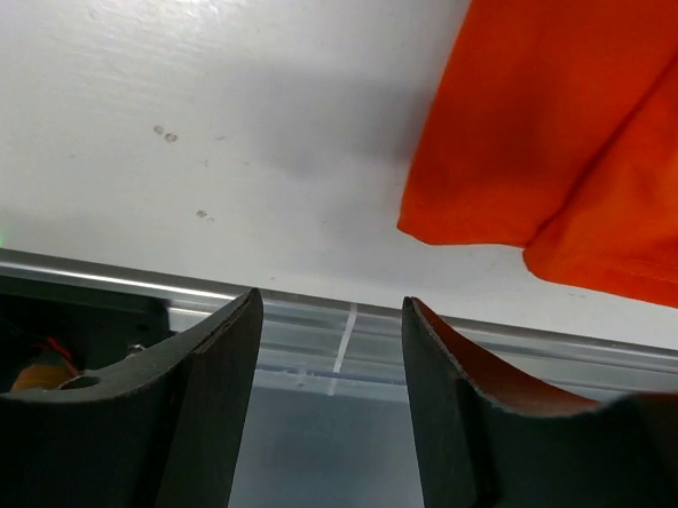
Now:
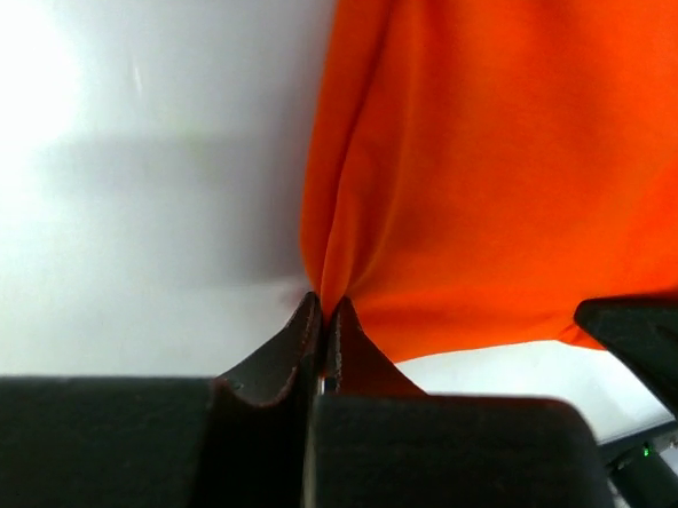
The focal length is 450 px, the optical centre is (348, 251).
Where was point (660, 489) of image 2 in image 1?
out of view
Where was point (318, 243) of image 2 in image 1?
moved
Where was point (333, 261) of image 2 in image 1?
moved
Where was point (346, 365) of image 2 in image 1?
on the gripper
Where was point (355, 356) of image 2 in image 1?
on the gripper
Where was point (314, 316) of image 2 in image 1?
on the gripper
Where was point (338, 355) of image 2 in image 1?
on the gripper
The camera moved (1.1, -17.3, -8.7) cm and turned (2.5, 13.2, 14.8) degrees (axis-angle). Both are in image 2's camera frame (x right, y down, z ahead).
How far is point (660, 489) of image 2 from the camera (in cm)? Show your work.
Match in image 1: out of view, so can't triangulate
Depth ≈ 45.8 cm
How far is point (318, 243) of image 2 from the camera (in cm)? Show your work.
Match in image 1: it moved, so can't triangulate
Depth ≈ 14.5 cm
